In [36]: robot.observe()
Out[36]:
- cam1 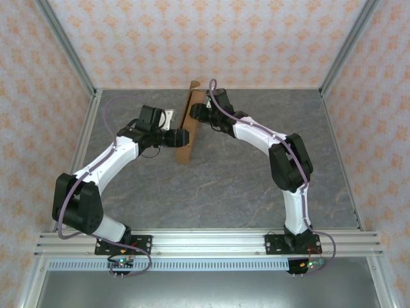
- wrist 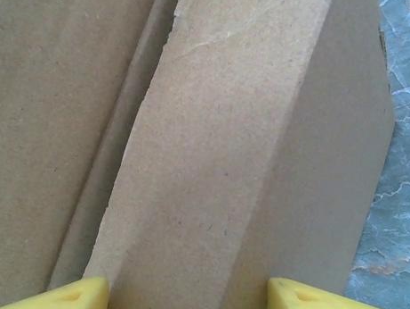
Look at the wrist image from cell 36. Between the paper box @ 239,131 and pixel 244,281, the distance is 3.6 cm.
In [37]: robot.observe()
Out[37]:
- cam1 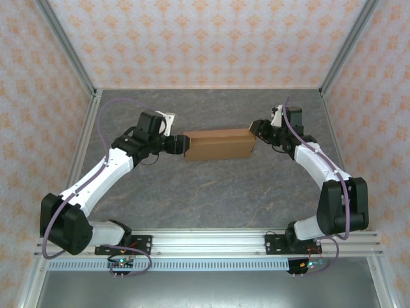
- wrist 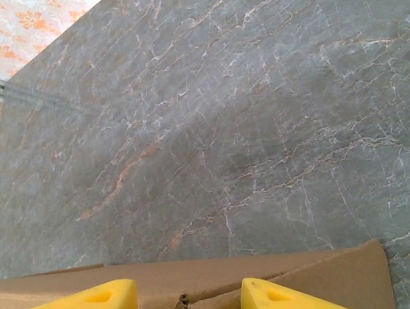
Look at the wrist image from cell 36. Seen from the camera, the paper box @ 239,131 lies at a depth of 8.6 cm.
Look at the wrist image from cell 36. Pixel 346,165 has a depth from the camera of 13.9 cm.
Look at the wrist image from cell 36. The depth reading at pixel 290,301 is 7.7 cm.
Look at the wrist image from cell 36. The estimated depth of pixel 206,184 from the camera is 8.6 cm.
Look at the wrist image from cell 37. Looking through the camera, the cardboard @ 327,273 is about 14.0 cm away.
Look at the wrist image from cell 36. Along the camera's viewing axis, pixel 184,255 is 8.3 cm out.
